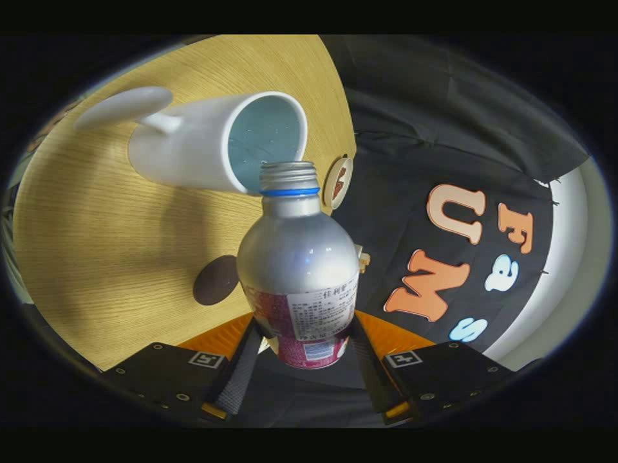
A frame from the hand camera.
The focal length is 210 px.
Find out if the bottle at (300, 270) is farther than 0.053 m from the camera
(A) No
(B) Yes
B

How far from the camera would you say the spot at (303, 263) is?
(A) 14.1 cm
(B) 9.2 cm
B

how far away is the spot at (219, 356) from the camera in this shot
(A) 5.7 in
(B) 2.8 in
B

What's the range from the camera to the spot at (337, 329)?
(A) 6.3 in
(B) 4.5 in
B

